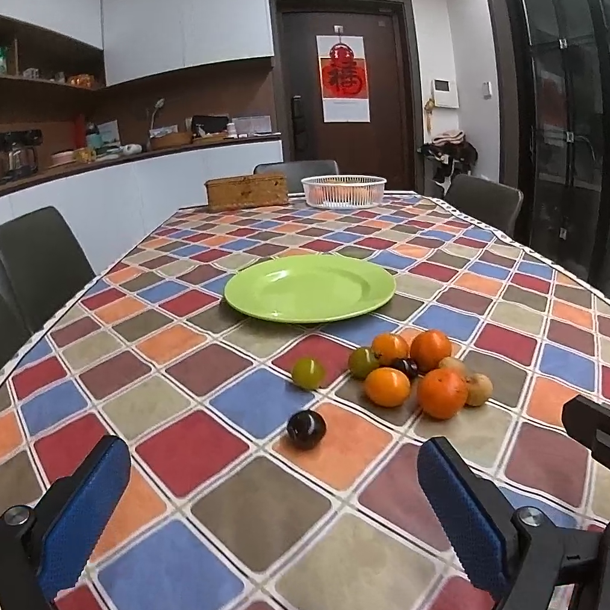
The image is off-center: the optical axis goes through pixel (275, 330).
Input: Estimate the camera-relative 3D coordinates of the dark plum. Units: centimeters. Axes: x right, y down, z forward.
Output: (2.2, 6.4, 24.9)
